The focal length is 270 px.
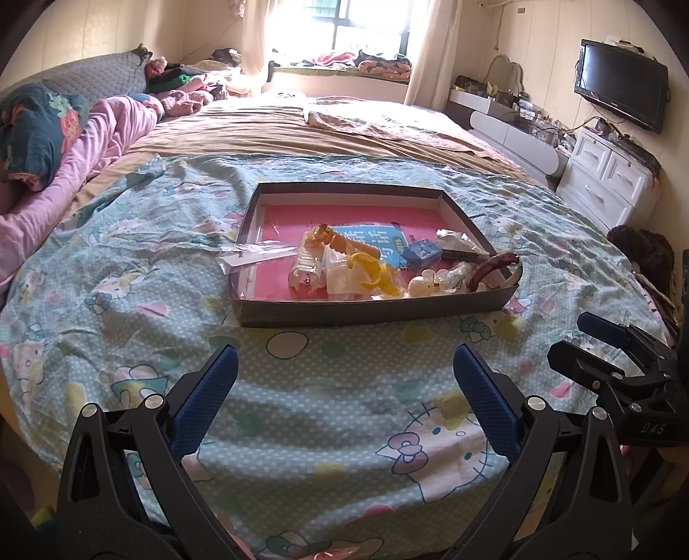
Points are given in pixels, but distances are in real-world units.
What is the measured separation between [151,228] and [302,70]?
9.052ft

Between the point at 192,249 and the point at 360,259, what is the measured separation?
207mm

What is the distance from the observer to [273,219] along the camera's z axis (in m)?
0.360

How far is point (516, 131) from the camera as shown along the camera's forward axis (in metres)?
1.430

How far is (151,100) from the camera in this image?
836mm

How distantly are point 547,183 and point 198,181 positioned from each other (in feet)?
5.781

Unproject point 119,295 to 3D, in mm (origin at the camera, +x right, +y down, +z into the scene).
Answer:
(-251, 23, 218)

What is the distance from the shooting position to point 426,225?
38.9 cm

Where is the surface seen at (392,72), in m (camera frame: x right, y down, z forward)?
(0.512, -2.157, 2.186)

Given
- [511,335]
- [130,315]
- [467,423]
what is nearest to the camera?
[467,423]

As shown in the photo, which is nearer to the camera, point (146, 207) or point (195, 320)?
point (195, 320)

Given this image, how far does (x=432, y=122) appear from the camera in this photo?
1.183 m

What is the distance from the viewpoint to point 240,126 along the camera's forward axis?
80.1 cm

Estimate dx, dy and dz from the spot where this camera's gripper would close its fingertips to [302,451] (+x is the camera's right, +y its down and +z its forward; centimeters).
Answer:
(-2.8, 8.9, 2.4)

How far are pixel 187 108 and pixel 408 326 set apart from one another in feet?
5.077

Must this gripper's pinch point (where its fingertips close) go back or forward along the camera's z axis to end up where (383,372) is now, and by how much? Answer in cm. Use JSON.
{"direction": "forward", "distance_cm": 7.7}

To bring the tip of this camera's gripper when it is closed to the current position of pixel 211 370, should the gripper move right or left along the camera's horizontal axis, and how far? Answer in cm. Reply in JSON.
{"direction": "left", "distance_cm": 4.9}

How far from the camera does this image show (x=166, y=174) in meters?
0.478

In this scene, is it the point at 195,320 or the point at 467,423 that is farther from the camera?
the point at 195,320

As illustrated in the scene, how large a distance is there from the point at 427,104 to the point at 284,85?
1.541 meters

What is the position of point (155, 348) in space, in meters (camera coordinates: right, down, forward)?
(-0.166, 0.065, 0.185)

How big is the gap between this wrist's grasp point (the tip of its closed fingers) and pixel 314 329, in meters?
0.107

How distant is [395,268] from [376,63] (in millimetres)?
2892

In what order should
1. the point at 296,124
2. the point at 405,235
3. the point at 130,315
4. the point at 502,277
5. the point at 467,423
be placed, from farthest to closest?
the point at 296,124, the point at 405,235, the point at 502,277, the point at 130,315, the point at 467,423

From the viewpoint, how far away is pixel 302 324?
0.759 feet

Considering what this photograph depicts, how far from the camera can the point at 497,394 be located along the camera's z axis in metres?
0.073

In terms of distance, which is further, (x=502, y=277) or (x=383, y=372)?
(x=502, y=277)
